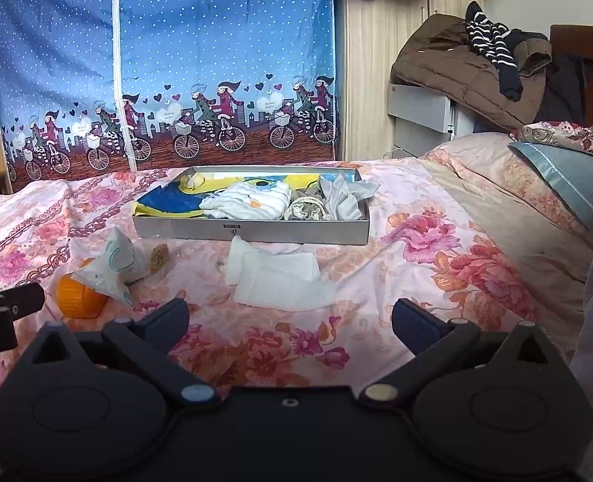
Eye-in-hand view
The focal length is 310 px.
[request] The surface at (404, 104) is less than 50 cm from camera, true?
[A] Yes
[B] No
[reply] B
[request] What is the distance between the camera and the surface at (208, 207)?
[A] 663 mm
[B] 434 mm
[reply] B
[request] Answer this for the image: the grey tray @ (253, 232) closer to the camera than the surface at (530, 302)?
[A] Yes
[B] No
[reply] B
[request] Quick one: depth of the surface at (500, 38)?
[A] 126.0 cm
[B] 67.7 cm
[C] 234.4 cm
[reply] B
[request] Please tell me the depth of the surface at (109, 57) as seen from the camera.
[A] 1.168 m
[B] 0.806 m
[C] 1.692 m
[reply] B
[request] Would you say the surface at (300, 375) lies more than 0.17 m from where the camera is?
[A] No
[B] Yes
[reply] B
